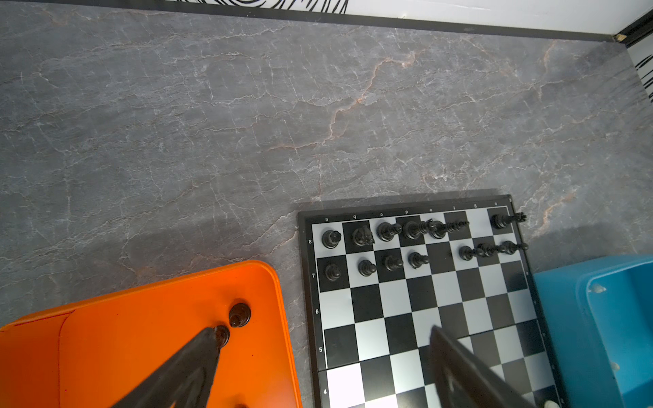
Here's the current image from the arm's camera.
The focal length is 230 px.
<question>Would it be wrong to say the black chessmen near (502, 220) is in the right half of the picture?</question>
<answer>no</answer>
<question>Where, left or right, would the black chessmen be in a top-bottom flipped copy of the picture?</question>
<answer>right</answer>
